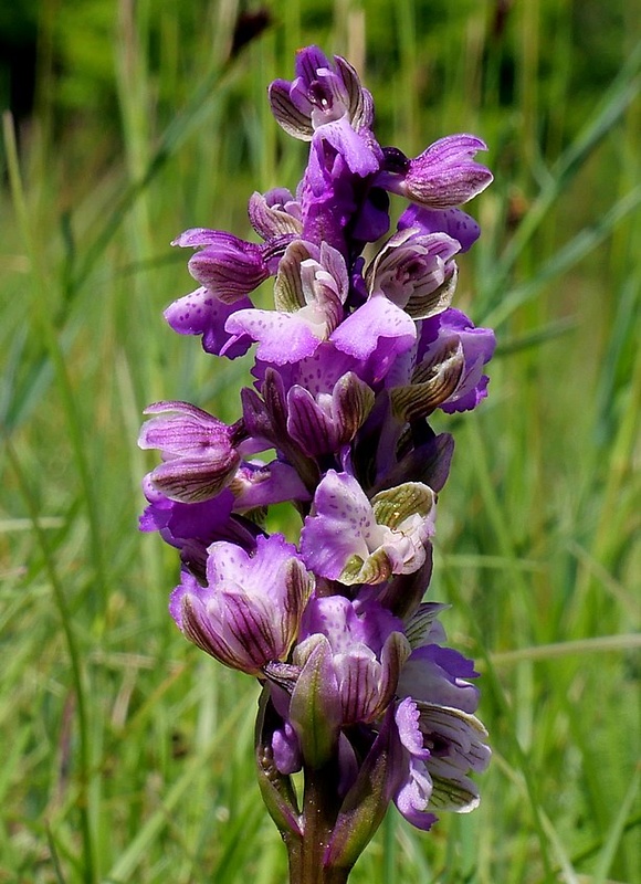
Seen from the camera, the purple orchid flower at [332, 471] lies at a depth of 13.3 cm.
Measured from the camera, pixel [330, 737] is 13.4 cm away.
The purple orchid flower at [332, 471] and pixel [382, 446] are 1.0 cm apart.
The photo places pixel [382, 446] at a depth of 14.2 cm.
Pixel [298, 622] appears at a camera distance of 13.5 cm.
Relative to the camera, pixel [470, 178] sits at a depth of 14.3 cm.
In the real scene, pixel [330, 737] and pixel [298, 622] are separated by 1.0 cm, point to point.
